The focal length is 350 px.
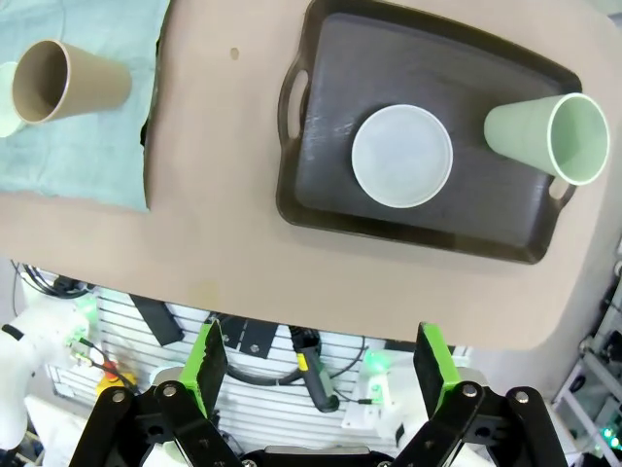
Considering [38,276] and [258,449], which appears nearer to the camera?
[38,276]

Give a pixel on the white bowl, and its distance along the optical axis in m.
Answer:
[403,157], 0.384 m

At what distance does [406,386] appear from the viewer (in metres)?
0.63

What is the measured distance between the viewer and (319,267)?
477 mm

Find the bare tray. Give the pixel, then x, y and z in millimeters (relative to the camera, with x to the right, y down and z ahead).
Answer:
[330,208], at (20, -42, 447)

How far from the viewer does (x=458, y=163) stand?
1.393ft

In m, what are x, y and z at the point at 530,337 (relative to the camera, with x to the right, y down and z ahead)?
(0.375, 0.166, 0.521)

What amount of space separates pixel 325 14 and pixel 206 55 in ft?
0.51

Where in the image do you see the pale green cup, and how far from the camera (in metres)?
(544, 131), 0.261 metres

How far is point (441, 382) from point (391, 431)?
2.051 ft

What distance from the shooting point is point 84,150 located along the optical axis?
411mm

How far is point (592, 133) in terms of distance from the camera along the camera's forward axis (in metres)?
0.27

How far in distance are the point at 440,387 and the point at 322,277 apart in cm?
38.2

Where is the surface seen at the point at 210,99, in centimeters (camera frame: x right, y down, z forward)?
(-13.2, -17.8, 40.6)

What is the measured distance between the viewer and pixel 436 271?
48.0 centimetres

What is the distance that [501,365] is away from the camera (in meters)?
1.63

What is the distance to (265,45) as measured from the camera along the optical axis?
0.38 metres

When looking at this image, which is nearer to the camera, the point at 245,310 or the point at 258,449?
the point at 245,310

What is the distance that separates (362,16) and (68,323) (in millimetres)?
778
